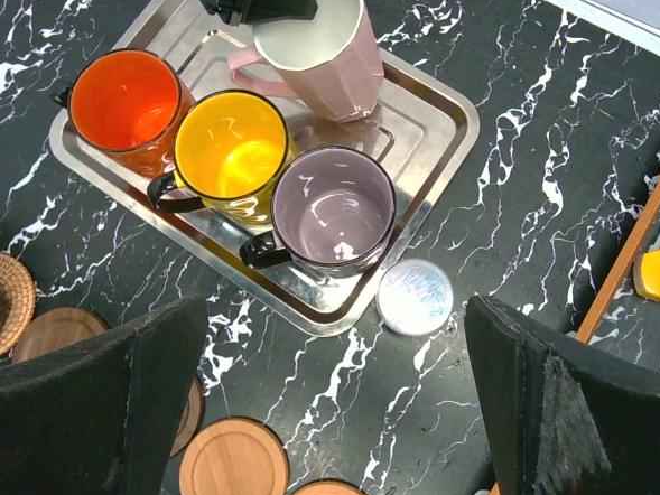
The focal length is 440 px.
Prompt: If my eyes are on the pink cup near 287,44 and I'm where the camera is, should I glance right or left to spot the red-orange cup near 128,102?
Response: Left

Prompt: Going left to right through the image, is the red-orange cup near 128,102 the first of the pink cup near 287,44 and the red-orange cup near 128,102 you would count?
Response: Yes

